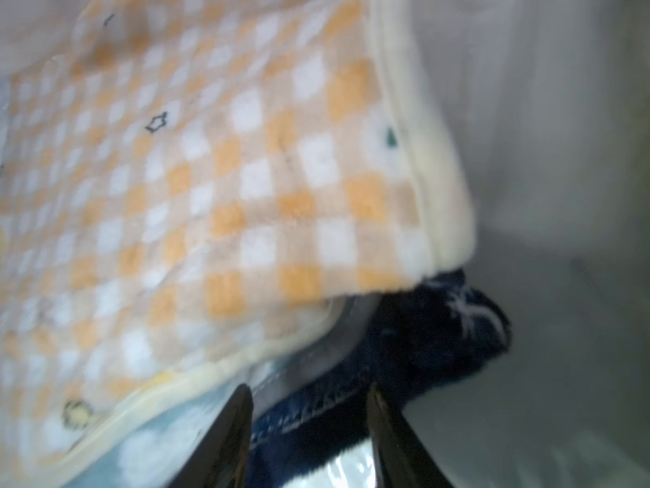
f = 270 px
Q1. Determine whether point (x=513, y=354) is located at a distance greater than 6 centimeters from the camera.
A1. yes

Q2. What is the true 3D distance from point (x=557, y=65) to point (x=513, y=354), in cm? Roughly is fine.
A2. 12 centimeters

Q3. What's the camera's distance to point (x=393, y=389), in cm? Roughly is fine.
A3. 10 centimeters

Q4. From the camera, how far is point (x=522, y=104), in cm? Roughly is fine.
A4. 13 centimeters

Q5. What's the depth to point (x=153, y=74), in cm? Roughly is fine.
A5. 13 centimeters

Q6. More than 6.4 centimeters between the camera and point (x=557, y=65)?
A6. yes

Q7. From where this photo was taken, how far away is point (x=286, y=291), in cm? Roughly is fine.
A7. 8 centimeters

